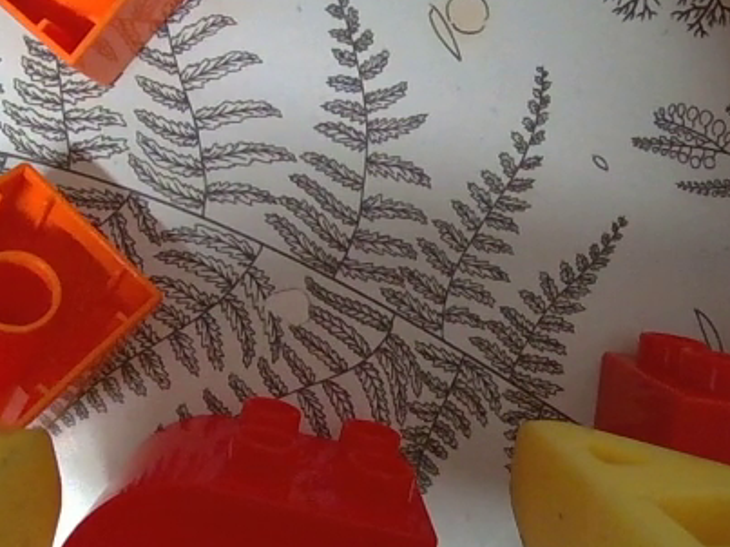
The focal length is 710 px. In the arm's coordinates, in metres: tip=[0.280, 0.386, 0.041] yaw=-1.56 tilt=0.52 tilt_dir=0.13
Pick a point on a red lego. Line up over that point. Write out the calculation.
Red lego: pixel (236, 535)
Where the gripper would land: (286, 459)
Gap right in the picture ≈ -0.006 m
Gap up in the picture ≈ -0.007 m
Picture right, in the arm's axes = (cos(yaw), sin(yaw)) = (cos(-1.56), sin(-1.56)) = (0.011, -1.000)
Picture up, in the arm's axes = (-sin(yaw), cos(yaw)) = (1.000, 0.011)
Move = gap right * picture right + gap up * picture up = -0.006 * (0.011, -1.000) + (-0.007) * (1.000, 0.011) = (-0.007, 0.006) m
Goal = tip + move = (0.280, 0.386) + (-0.007, 0.006) = (0.273, 0.392) m
Length of the move = sqrt((-0.007)^2 + 0.006^2) = 0.009 m
Lined up before moving (within 0.02 m)? 0.009 < 0.02, so yes
